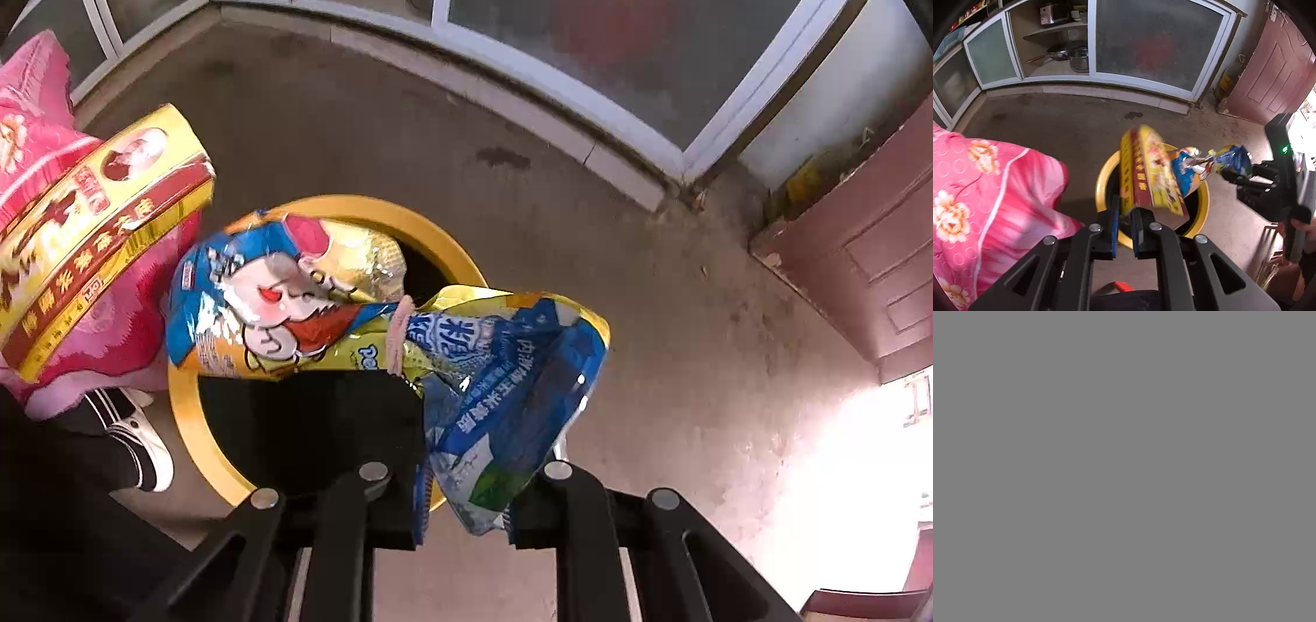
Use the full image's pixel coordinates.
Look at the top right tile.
Quick check: how far is pixel <1216, 73> from the yellow-rimmed trash bin @ <1103, 172> (inches)? Reply in plain English.
=> The Euclidean distance from pixel <1216, 73> to the yellow-rimmed trash bin @ <1103, 172> measures 27.1 in.
does the camera sit more than 22 in from the yellow-rimmed trash bin @ <1103, 172>
=> no
Measured from the camera, is pixel <1067, 164> farther than pixel <1127, 254>?
=> yes
Work out how far pixel <1187, 48> is from the camera's viewpoint. I need it in inches. Reply in plain English.
=> The depth of pixel <1187, 48> is 18.5 in.
How far from the camera would you say pixel <1099, 263> is (inches)? Reply in plain English.
=> From the lens, pixel <1099, 263> is about 17.7 in away.
